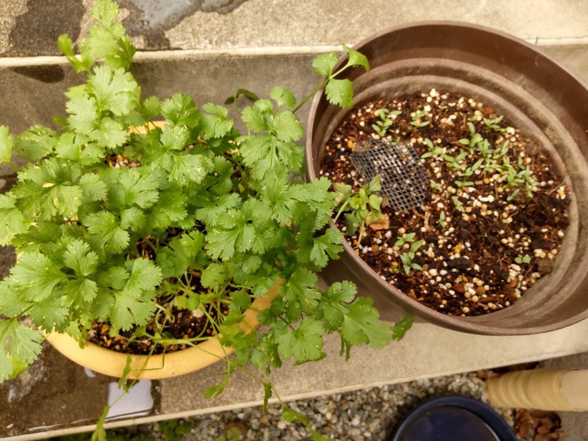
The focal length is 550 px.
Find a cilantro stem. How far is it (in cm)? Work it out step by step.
Position in the image: (312, 94)
Edges: (292, 112), (330, 76)
Size in pixels = sqrt((330 - 292)^2 + (112 - 76)^2) = 52 px
True size ≈ 4.6 cm
Distance = focal length * true size / size in pixels = 550 * 4.6 / 52 = 48.7 cm
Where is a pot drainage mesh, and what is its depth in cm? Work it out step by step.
Position in the image: (393, 171)
Edges: (358, 141), (424, 199)
Size in pixels = sqrt((424 - 358)^2 + (199 - 141)^2) = 88 px
True size ≈ 9.0 cm
Distance = focal length * true size / size in pixels = 550 * 9.0 / 88 = 56.2 cm
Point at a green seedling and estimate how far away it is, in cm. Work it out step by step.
Position in the image: (359, 206)
Edges: (357, 245), (376, 174)
Size in pixels = sqrt((376 - 357)^2 + (245 - 174)^2) = 73 px
True size ≈ 7.1 cm
Distance = focal length * true size / size in pixels = 550 * 7.1 / 73 = 53.5 cm
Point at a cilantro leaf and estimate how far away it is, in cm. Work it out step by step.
Position in the image: (270, 157)
Edges: (239, 150), (302, 163)
Size in pixels = sqrt((302 - 239)^2 + (163 - 150)^2) = 64 px
True size ≈ 5.3 cm
Distance = focal length * true size / size in pixels = 550 * 5.3 / 64 = 45.5 cm
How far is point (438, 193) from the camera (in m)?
0.57
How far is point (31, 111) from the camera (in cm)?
62.3
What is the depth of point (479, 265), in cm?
55.7
